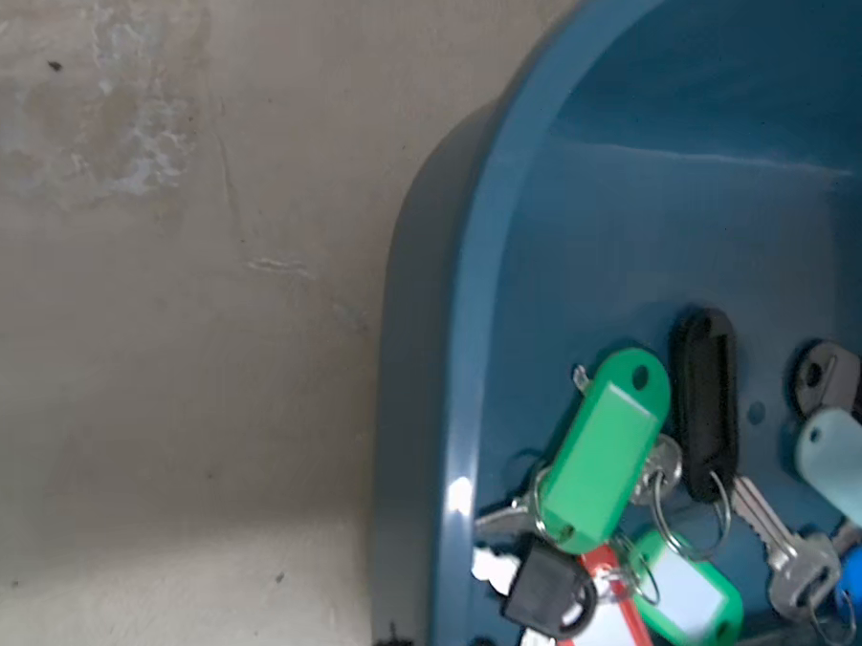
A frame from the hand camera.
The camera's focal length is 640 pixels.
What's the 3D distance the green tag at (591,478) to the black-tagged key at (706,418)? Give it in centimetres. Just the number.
4.2

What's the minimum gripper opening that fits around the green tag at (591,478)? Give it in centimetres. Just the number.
2.3

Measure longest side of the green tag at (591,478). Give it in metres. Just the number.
0.054

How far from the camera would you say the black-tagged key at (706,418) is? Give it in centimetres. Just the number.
18.0

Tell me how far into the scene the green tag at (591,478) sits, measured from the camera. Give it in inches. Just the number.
6.4

